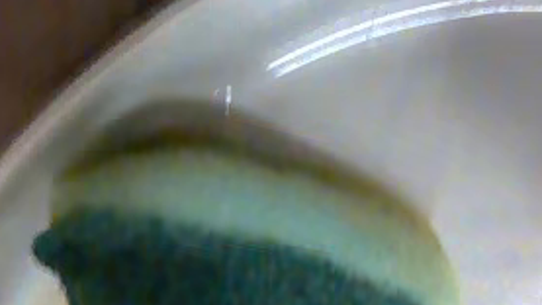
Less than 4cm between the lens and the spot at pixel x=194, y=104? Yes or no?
No.
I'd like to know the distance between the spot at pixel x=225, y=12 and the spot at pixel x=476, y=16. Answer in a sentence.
The real-world distance between the spot at pixel x=225, y=12 and the spot at pixel x=476, y=16 is approximately 3.4cm.
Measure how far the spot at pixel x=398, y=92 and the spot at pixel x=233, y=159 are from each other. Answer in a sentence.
The direct distance between the spot at pixel x=398, y=92 and the spot at pixel x=233, y=159 works out to 2.5cm.
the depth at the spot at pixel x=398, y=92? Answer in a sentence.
The spot at pixel x=398, y=92 has a depth from the camera of 9.2cm.
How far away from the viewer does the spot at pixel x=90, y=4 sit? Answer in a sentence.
The spot at pixel x=90, y=4 lies at roughly 9.0cm from the camera.
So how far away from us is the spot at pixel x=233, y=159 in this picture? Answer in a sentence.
The estimated depth of the spot at pixel x=233, y=159 from the camera is 8.7cm.
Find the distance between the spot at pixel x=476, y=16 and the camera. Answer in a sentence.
The spot at pixel x=476, y=16 sits 9.1cm from the camera.
